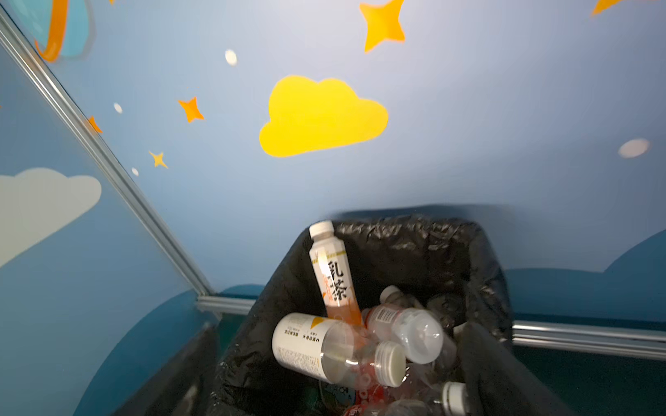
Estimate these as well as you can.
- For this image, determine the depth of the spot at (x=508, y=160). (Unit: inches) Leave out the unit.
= 15.8
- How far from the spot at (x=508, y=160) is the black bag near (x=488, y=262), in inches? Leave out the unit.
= 6.5
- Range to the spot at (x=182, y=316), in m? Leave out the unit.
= 0.886
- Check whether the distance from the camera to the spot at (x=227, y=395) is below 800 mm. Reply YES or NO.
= YES
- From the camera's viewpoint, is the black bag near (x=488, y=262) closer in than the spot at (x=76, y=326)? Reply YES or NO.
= YES
